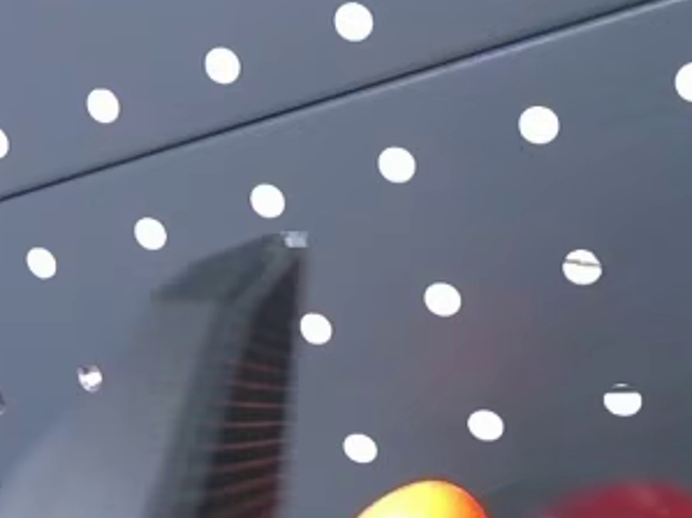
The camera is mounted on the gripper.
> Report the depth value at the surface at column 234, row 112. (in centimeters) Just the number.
17.3
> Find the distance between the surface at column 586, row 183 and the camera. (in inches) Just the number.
6.0
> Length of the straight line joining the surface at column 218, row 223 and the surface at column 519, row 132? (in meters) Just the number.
0.061
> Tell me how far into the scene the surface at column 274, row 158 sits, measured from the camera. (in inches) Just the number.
6.8
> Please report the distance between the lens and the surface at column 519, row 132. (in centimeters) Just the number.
15.4
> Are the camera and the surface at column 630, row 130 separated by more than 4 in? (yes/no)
Yes
